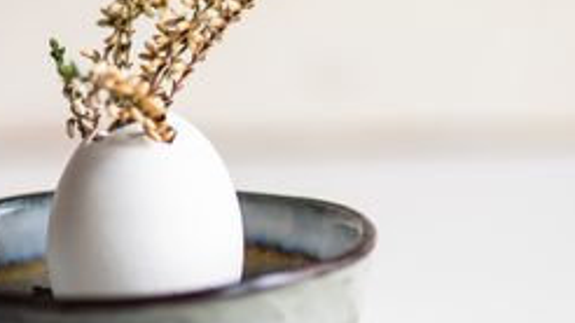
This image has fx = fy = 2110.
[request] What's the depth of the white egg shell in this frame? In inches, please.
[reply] 19in.
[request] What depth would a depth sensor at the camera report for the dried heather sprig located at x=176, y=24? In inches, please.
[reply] 19in.
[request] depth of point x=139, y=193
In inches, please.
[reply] 19in.
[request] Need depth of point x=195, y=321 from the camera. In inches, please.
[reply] 17in.
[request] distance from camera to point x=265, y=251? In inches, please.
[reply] 21in.
